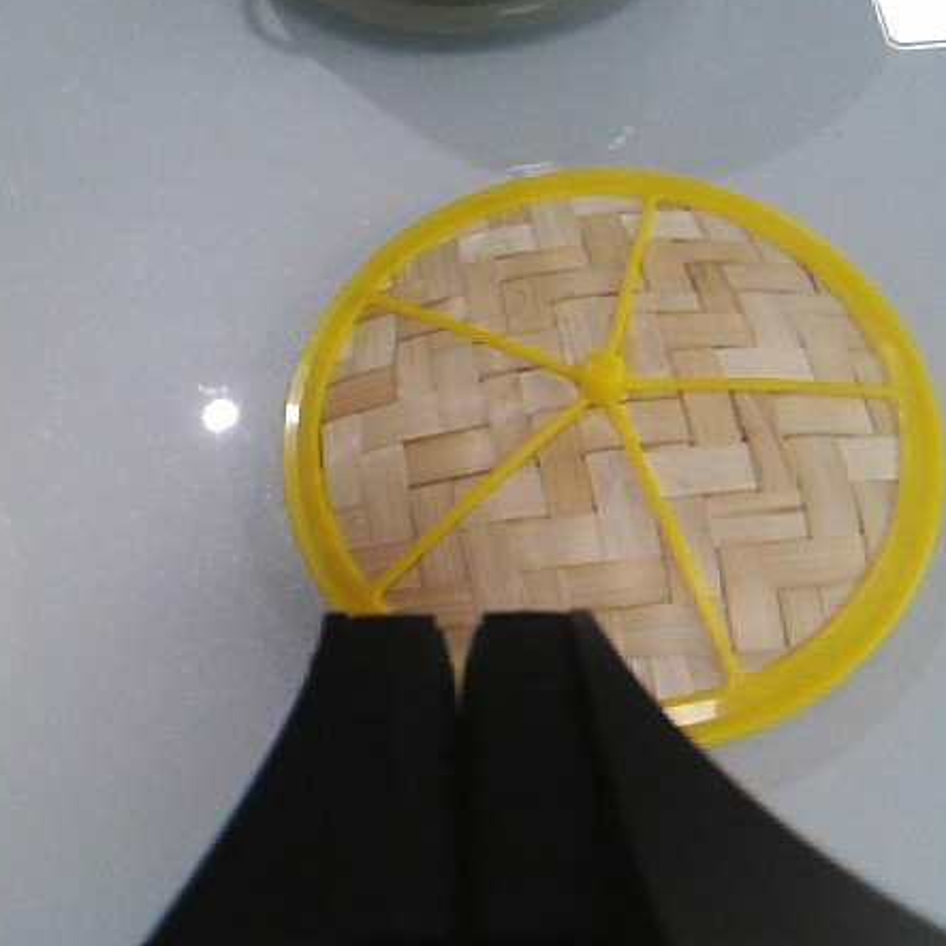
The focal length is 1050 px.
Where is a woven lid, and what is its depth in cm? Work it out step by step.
Pixel: (616, 434)
Edges: (311, 336), (935, 539)
Span in pixels = √((935 − 311)² + (539 − 336)²) = 656 px
Physical span ≈ 22.1 cm
Depth = focal length × physical span ÷ span in pixels = 1050 × 22.1 ÷ 656 = 35.4 cm
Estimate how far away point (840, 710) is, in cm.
33.1
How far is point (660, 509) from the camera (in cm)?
32.6
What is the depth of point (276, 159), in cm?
45.6
